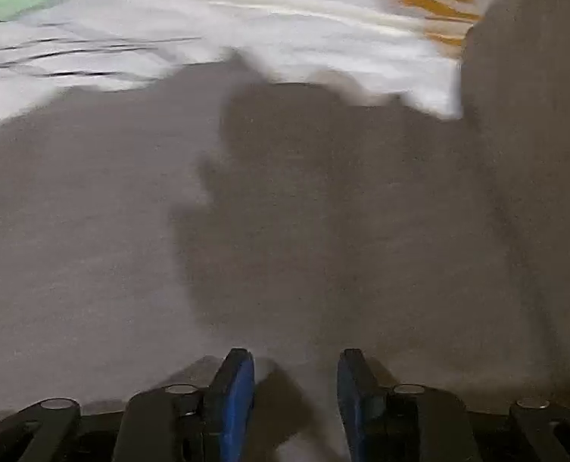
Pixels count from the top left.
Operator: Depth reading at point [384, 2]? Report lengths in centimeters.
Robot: 46.7 centimetres
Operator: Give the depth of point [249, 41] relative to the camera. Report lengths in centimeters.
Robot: 35.3 centimetres
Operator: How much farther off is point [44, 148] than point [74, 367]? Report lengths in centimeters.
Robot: 6.0 centimetres
